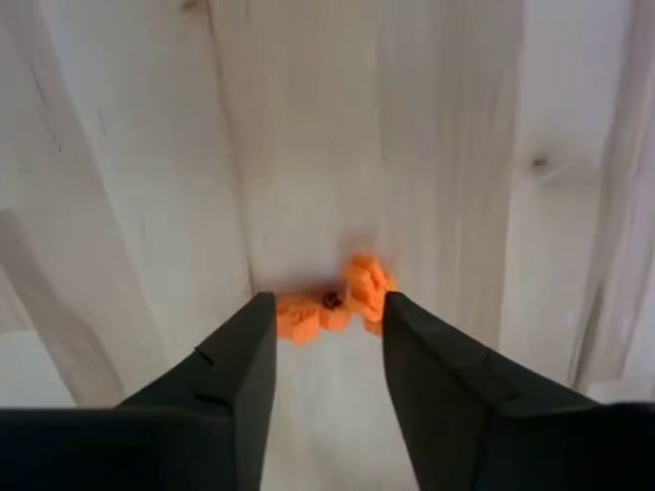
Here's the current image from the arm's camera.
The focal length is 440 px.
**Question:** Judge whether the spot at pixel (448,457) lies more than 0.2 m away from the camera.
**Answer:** No

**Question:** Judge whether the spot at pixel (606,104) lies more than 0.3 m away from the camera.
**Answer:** No

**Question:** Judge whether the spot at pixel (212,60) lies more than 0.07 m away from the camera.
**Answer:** Yes

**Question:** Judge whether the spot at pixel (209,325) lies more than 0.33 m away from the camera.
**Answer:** No

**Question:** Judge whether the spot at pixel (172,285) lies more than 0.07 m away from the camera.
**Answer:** Yes

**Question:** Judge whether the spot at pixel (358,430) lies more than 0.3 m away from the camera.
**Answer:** No

